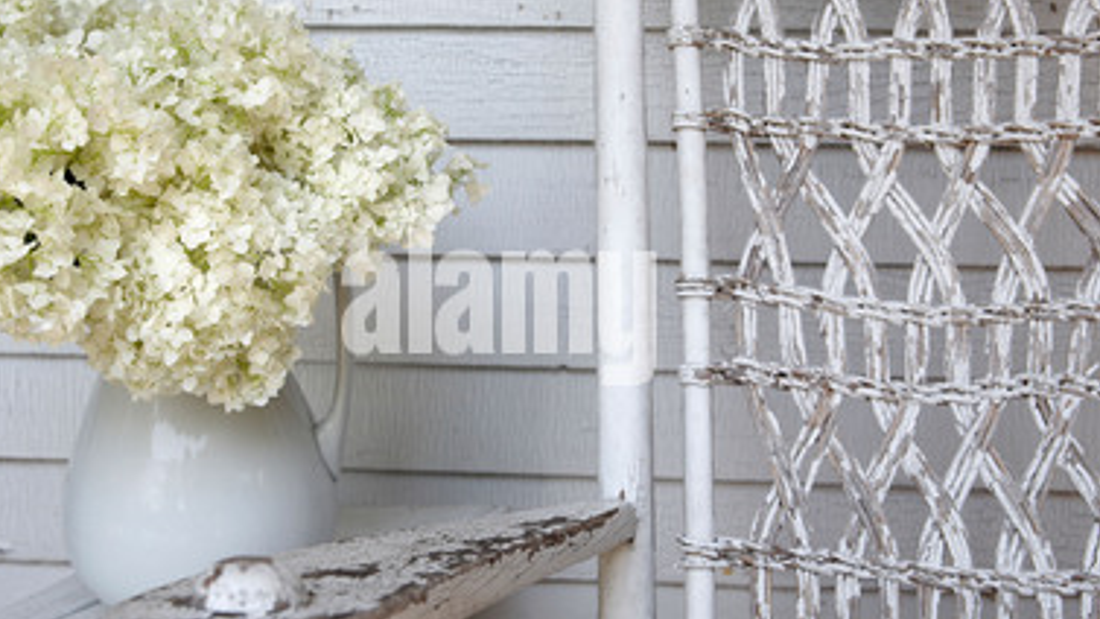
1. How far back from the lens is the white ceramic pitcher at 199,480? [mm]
The camera is separated from the white ceramic pitcher at 199,480 by 1252 mm.
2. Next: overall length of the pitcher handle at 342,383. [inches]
The maximum extent of the pitcher handle at 342,383 is roughly 5.2 in.
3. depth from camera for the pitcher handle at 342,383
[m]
Seen from the camera, the pitcher handle at 342,383 lies at a depth of 1.347 m.
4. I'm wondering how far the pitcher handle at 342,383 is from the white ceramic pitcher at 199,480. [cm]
The segment joining the white ceramic pitcher at 199,480 and the pitcher handle at 342,383 has a length of 13.6 cm.
